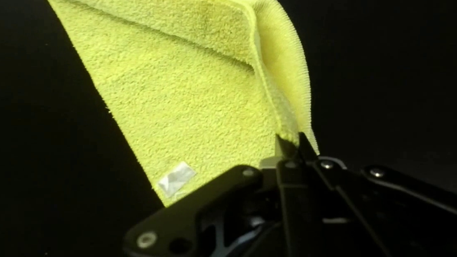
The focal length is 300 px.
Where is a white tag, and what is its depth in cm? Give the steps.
Location: (176, 178)
Edge pixels: (162, 191), (189, 166)
Span in the image = √((189 - 162)² + (191 - 166)²) = 37 px
Physical span ≈ 3.5 cm
Distance from the camera = focal length × physical span / span in the image = 300 × 3.5 / 37 = 28.4 cm
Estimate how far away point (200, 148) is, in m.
0.281
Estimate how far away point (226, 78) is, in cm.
26.7
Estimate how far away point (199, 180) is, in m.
0.284
